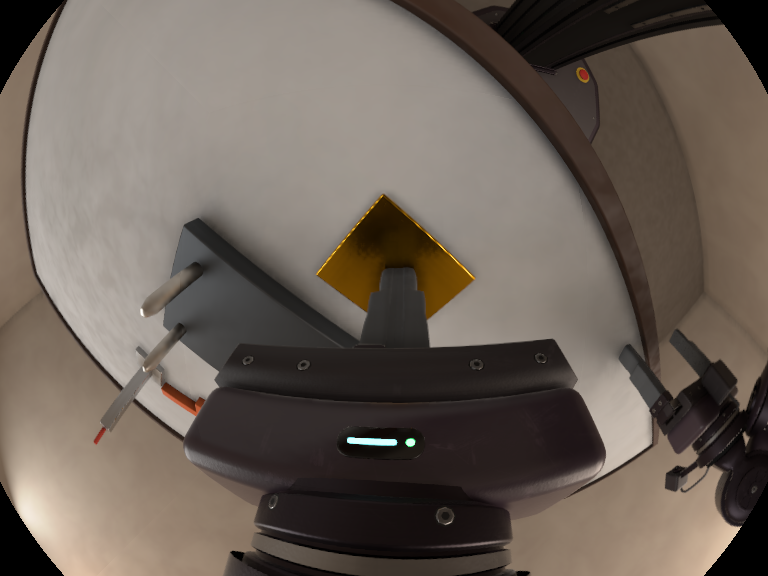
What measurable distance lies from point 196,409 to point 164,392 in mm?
68

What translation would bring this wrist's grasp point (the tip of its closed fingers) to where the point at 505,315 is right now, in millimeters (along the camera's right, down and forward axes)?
(80, 24, 12)

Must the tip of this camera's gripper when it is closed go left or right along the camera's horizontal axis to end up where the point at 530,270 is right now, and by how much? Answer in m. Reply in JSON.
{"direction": "right", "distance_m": 0.090}

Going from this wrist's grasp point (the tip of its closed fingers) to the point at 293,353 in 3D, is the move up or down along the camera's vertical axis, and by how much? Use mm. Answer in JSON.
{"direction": "down", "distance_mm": 25}

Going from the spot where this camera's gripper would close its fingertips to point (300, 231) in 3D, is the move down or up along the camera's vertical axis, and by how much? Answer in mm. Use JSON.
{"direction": "up", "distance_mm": 32}

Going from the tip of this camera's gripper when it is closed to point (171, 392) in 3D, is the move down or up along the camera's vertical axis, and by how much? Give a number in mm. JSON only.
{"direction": "down", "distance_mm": 162}

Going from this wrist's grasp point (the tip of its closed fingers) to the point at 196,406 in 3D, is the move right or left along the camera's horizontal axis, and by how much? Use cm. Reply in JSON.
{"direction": "left", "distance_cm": 27.2}

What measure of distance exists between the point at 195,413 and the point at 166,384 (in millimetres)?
66

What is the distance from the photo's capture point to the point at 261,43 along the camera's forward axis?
94 mm

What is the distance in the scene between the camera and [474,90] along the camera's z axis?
10.7 centimetres

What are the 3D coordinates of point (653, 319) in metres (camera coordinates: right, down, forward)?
(0.263, 0.031, 0.153)

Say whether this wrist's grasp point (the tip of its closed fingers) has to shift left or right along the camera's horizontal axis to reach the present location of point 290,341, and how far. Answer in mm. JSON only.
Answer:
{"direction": "left", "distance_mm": 78}

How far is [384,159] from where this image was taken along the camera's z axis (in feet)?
0.432

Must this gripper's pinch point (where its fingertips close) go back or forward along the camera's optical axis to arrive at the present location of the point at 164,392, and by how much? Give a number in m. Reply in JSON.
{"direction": "forward", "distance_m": 0.109}

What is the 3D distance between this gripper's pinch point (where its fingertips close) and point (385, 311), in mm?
50

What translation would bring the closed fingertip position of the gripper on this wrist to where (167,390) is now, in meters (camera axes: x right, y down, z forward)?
(-0.338, 0.159, 0.111)

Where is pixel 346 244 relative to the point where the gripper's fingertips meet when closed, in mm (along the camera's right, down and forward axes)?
(-33, -23, -8)

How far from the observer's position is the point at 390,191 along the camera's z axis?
141mm

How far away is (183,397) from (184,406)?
14mm

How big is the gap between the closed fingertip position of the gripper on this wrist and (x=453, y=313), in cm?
4.7
